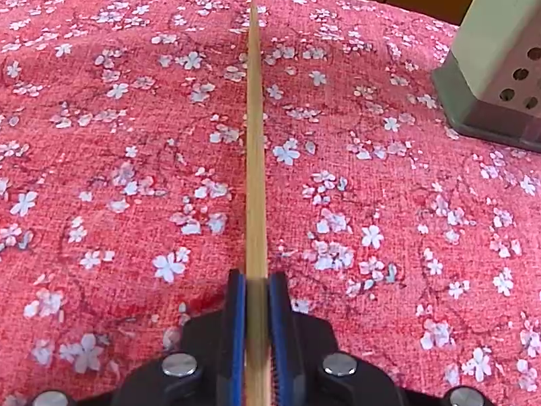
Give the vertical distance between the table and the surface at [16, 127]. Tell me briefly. The surface at [16, 127] is 0.0 inches above the table.
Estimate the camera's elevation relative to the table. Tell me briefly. The lens's height over the table is 4.8 inches.
